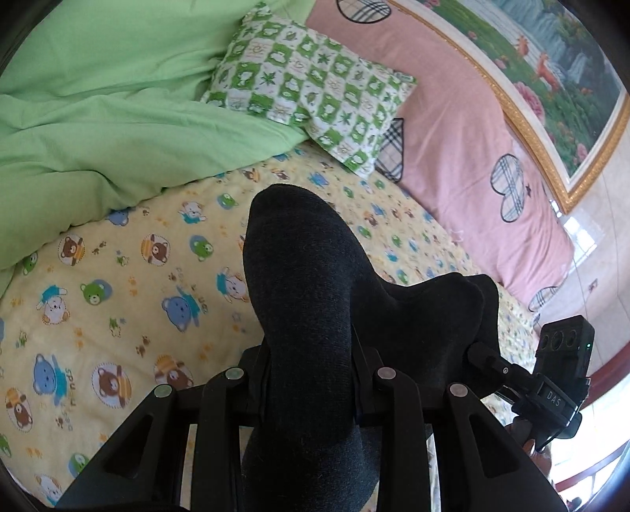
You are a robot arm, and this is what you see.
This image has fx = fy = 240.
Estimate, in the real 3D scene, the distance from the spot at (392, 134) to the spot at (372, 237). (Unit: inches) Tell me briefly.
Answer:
It's about 10.7 inches.
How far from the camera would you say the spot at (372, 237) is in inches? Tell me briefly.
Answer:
15.4 inches or so.
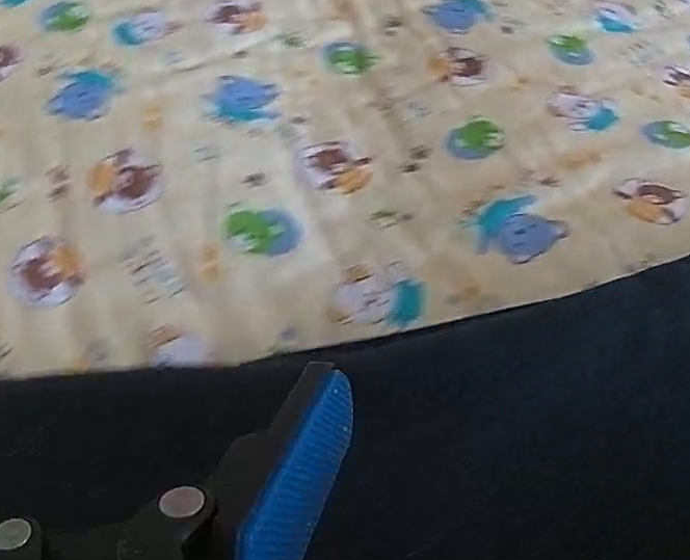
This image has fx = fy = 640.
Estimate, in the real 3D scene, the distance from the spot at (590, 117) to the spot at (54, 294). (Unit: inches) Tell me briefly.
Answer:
It's about 10.3 inches.
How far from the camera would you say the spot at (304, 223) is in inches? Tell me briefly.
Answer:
10.3 inches or so.
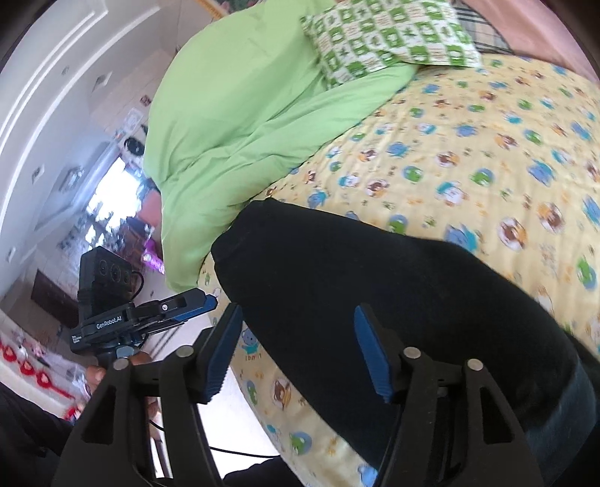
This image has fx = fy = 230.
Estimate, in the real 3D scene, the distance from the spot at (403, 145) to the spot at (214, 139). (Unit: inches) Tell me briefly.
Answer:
It's about 17.0 inches.
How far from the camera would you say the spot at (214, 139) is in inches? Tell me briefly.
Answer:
19.5 inches or so.
